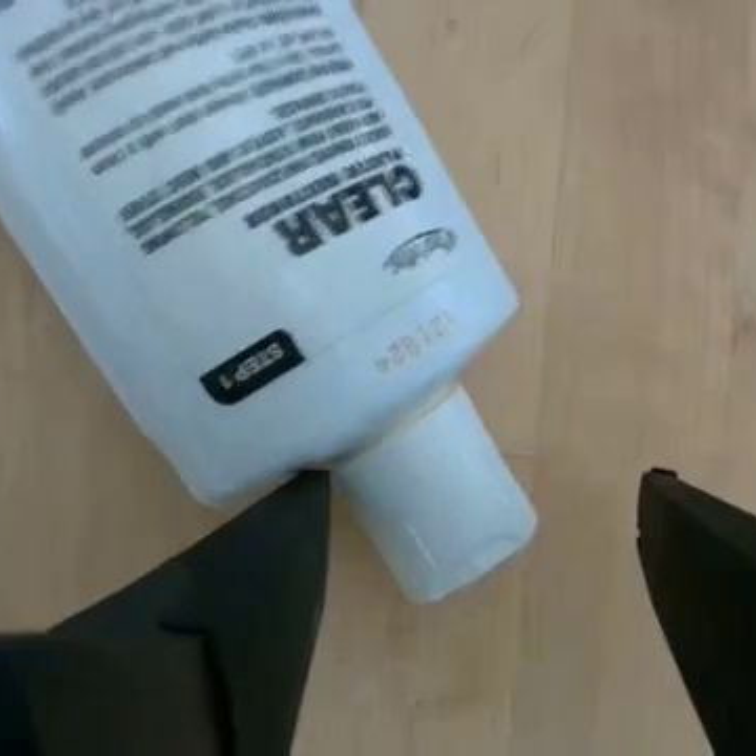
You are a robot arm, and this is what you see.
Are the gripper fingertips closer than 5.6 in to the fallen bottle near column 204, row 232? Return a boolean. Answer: True
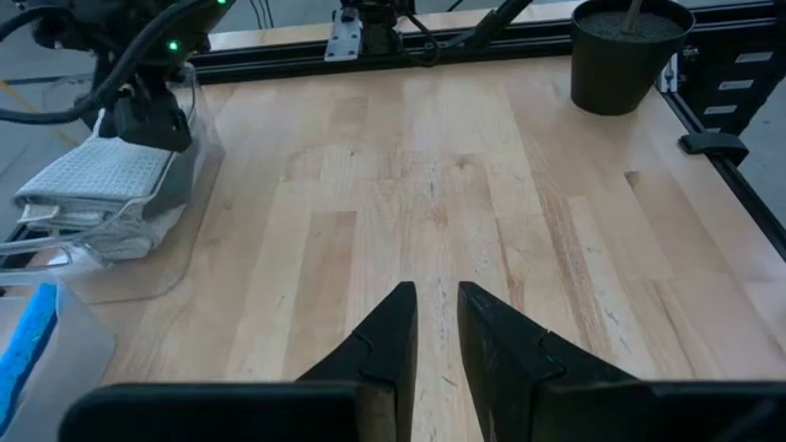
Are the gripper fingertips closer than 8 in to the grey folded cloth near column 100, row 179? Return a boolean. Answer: False
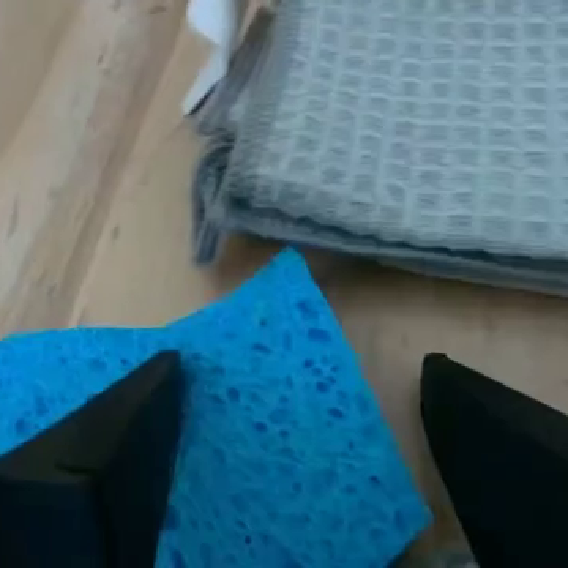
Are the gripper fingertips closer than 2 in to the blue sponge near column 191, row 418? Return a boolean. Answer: True
